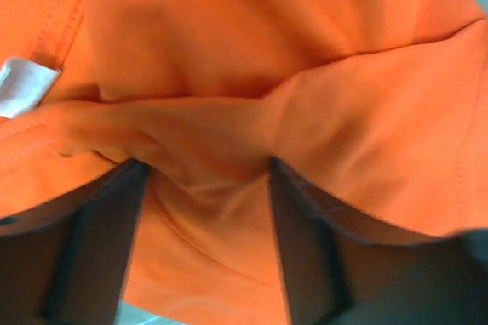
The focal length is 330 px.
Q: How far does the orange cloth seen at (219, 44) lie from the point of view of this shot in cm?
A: About 12.6 cm from the camera.
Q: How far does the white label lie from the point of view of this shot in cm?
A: About 12.4 cm from the camera.
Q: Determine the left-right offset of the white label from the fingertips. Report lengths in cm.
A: For the white label: 6.8 cm left.
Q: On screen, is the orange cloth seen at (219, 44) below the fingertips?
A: No.
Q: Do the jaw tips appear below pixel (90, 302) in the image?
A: No.
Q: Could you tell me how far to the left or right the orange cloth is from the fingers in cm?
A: 0.6 cm right.
